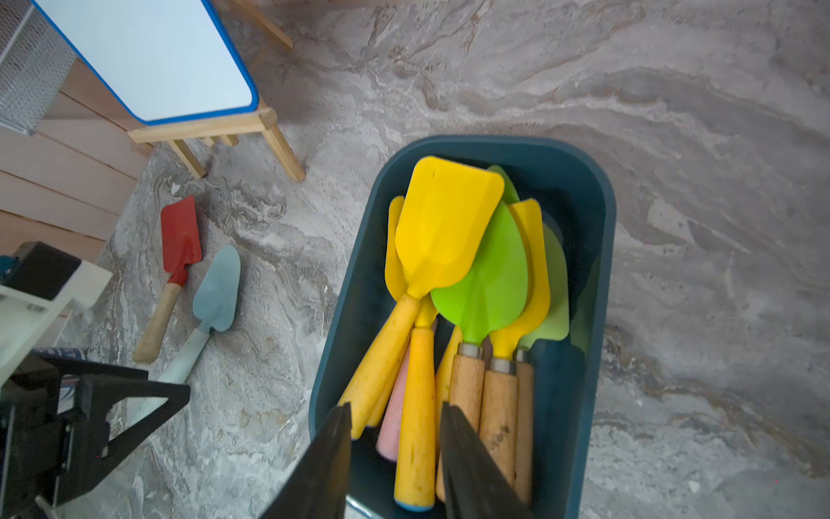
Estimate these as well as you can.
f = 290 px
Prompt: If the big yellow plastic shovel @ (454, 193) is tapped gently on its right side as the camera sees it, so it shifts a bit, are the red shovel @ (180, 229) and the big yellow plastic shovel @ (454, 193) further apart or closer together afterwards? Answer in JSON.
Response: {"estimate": "closer together"}

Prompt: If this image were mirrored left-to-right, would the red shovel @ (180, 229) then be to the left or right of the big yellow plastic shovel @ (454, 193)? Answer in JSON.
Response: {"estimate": "right"}

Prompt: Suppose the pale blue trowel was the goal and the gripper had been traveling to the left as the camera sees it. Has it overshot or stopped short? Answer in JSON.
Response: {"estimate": "stopped short"}

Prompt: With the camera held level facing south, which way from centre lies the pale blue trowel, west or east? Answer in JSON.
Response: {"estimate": "east"}

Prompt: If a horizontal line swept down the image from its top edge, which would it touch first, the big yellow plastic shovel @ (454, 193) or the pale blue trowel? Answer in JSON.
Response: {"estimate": "the big yellow plastic shovel"}

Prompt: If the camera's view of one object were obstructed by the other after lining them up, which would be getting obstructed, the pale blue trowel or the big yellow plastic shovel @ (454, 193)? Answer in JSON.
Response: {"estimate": "the pale blue trowel"}

